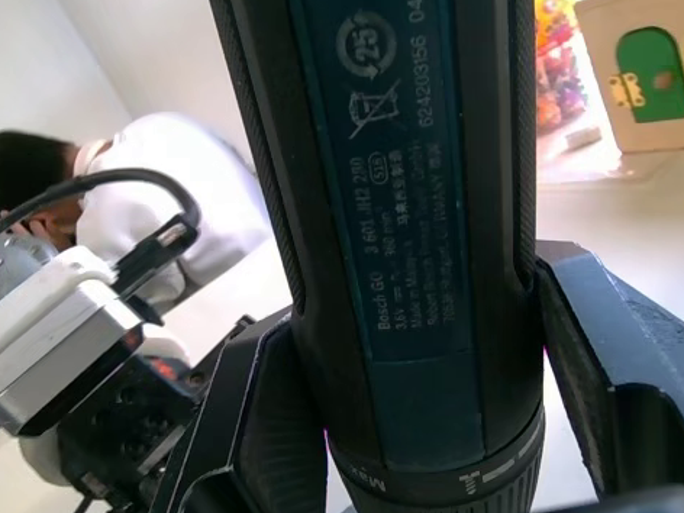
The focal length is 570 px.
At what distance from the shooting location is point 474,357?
7.1 cm

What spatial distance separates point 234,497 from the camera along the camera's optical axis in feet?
0.20

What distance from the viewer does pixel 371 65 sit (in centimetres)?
5.7

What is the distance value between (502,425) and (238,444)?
0.04m

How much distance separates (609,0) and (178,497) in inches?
17.92

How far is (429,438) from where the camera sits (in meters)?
0.08

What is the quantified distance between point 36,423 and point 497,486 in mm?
158

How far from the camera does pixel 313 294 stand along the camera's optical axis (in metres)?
0.07

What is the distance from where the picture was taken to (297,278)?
7.1 cm

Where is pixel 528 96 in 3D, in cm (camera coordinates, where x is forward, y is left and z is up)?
(6.3, -2.1, 1.8)

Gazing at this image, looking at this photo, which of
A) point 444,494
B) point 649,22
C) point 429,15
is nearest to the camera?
point 429,15

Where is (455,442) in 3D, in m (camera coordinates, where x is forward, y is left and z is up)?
(0.078, -0.016, -0.026)

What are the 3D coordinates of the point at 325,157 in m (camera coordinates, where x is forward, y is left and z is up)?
(0.060, 0.002, 0.010)

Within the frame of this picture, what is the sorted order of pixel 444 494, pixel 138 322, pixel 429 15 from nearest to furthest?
pixel 429 15, pixel 444 494, pixel 138 322

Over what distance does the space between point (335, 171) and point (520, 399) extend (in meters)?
0.04

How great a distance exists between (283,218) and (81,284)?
13.6 cm

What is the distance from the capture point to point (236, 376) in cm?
7.3

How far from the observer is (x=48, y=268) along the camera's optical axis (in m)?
0.18

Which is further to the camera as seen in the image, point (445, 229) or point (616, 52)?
point (616, 52)

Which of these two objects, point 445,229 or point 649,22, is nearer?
point 445,229

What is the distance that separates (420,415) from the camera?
0.07 metres

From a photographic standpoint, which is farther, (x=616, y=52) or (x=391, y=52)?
(x=616, y=52)

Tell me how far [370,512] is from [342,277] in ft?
0.15
